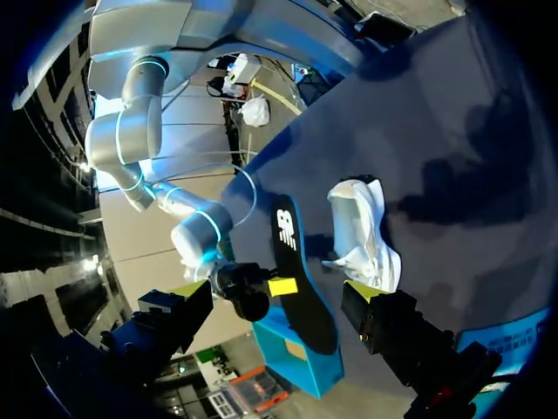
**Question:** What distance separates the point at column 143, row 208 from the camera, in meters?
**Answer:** 0.581 meters

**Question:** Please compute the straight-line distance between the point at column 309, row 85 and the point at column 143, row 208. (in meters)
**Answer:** 1.141 meters

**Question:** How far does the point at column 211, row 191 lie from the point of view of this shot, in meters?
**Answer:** 2.184 meters

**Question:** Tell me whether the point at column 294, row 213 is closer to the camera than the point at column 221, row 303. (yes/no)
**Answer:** yes

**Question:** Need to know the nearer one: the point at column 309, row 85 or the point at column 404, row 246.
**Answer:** the point at column 404, row 246

